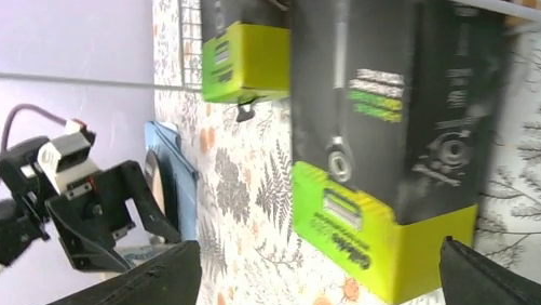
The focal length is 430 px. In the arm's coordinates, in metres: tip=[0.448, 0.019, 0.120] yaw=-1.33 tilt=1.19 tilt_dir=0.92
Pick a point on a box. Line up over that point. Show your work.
Box: at (400, 68)
Where the gripper would land: (500, 228)
Offset right in the image ≈ 0.002 m
Offset up in the image ≈ 0.066 m
Image right, in the arm's axes = (cos(yaw), sin(yaw)) = (cos(-1.33), sin(-1.33)) = (0.238, -0.971)
Image up, in the arm's axes = (-sin(yaw), cos(yaw)) = (0.971, 0.238)
Move = offset right * image right + offset up * image up = 0.002 * (0.238, -0.971) + 0.066 * (0.971, 0.238) = (0.065, 0.014) m
Goal = tip + move = (0.448, 0.019) + (0.065, 0.014) = (0.513, 0.033) m
Length of the move = sqrt(0.065^2 + 0.014^2) = 0.066 m
Lined up before the move (within 0.02 m)? 0.066 >= 0.02, so no
